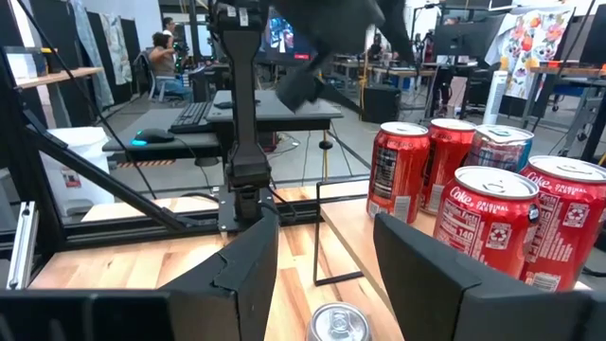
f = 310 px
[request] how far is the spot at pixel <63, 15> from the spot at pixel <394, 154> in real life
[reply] 178.0 inches.
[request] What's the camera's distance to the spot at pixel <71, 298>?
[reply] 1.4 inches.
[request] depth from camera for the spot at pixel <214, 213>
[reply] 26.0 inches.
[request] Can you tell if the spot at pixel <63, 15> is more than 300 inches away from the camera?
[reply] No.
